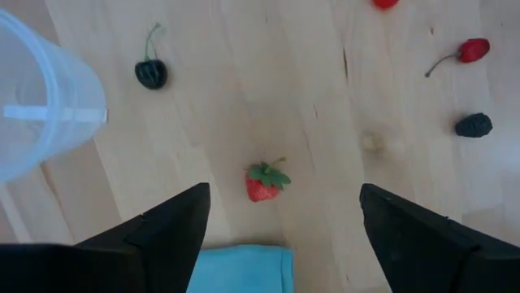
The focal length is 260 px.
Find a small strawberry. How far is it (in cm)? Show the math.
Pixel: (266, 180)
Edge pixels: (246, 184), (287, 175)
Size in pixels = √((287 − 246)² + (184 − 175)²) = 42 px
Actual size ≈ 3.6 cm
Distance from the camera = focal length × actual size ÷ size in pixels = 260 × 3.6 ÷ 42 = 22.3 cm
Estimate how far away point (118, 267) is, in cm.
5.0
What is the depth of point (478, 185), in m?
0.266
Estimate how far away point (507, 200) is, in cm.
27.1
